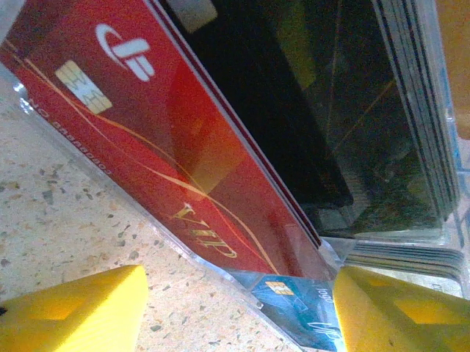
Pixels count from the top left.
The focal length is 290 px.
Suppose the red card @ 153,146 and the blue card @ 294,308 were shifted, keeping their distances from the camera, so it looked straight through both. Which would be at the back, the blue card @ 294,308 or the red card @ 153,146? the blue card
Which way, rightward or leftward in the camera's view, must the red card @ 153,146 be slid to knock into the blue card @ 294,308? rightward
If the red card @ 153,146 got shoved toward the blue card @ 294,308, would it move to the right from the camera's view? yes
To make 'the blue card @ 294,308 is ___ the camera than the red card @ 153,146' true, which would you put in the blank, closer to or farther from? farther from
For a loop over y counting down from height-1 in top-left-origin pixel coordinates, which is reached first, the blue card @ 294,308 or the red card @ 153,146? the blue card
